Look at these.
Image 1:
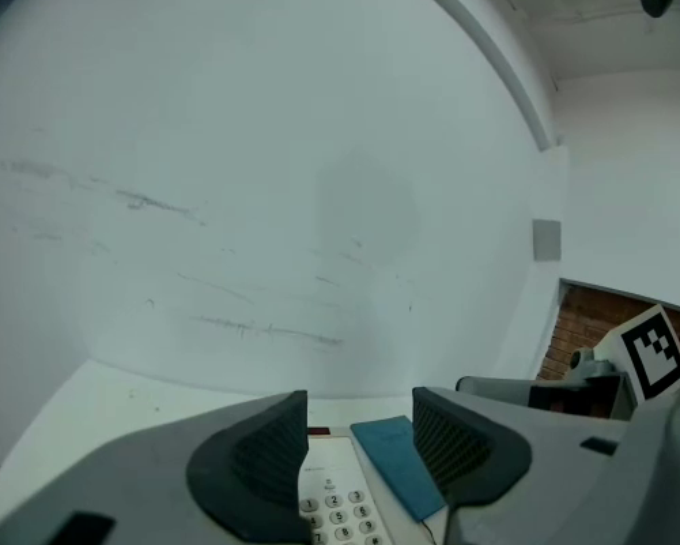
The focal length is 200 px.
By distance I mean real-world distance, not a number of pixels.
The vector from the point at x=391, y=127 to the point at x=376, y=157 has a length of 8.9 centimetres.
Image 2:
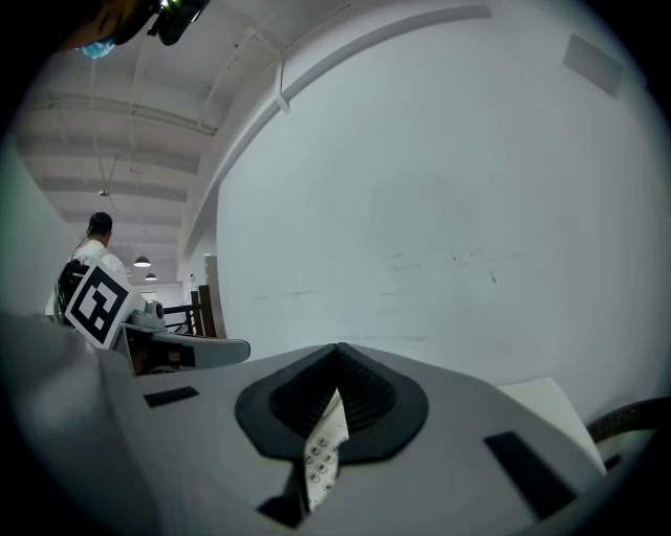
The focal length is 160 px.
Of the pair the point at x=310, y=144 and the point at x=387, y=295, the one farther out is the point at x=310, y=144.
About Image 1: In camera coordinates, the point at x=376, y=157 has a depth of 40.1 centimetres.
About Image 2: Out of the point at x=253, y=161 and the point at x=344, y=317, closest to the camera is the point at x=344, y=317.
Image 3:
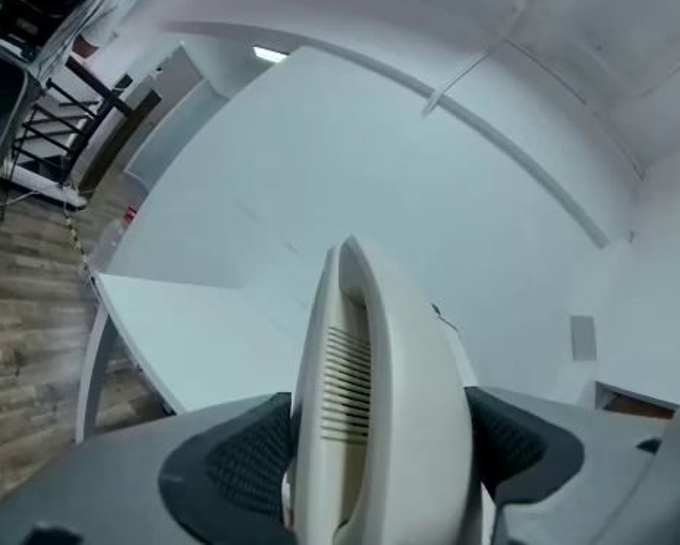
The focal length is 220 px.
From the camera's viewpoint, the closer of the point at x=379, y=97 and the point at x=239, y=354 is the point at x=239, y=354.
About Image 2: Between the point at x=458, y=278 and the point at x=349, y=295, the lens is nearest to the point at x=458, y=278.
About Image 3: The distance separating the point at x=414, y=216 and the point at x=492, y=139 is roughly 66.2 centimetres.
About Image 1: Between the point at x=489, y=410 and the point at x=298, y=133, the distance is 42.8 centimetres.
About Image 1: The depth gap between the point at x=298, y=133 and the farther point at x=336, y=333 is 8.3 centimetres.
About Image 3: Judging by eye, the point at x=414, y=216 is 90.8 centimetres from the camera.
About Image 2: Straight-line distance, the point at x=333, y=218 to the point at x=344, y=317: 30.6 centimetres.
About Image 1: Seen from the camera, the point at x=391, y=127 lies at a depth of 40.3 centimetres.
